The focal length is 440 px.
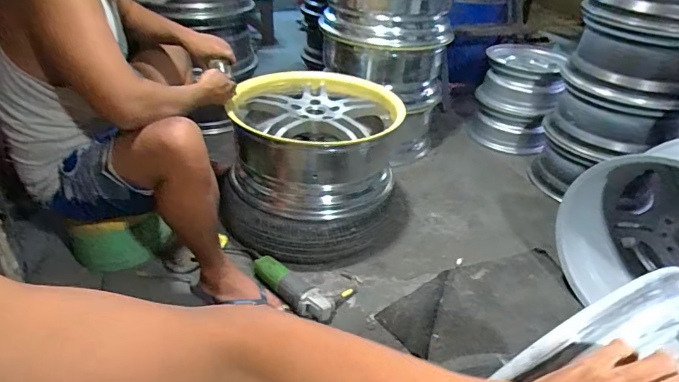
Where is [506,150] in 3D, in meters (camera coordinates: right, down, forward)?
(0.699, -0.171, 1.854)

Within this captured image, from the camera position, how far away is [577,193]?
1.08 metres

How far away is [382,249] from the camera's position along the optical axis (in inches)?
51.25

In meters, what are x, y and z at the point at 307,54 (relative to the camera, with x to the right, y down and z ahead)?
(-0.171, -0.718, 2.325)

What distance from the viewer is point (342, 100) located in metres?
1.32

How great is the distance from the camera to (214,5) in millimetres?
1693

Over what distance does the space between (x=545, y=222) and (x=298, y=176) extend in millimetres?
855

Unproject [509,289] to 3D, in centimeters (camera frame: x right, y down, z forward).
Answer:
(44.5, 25.8, 115.7)

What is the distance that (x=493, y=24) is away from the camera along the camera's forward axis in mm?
2192

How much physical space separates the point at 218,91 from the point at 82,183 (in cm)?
36.9

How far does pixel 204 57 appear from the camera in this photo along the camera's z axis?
1.27 meters

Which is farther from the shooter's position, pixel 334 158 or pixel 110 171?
pixel 334 158

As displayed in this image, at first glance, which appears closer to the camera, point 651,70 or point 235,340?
point 235,340

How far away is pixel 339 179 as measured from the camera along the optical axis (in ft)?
3.68

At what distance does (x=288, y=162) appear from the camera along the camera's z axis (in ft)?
3.65

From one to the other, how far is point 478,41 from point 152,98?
1851 mm

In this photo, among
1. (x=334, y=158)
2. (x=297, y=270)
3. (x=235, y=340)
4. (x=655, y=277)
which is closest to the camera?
(x=235, y=340)

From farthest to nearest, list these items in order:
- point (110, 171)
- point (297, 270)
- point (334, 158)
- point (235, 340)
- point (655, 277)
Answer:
point (297, 270)
point (334, 158)
point (110, 171)
point (655, 277)
point (235, 340)

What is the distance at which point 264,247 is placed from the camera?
3.983 ft

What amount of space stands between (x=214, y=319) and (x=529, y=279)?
105.1 cm

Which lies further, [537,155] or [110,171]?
[537,155]

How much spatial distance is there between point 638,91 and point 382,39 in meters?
0.80

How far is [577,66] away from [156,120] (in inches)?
50.90
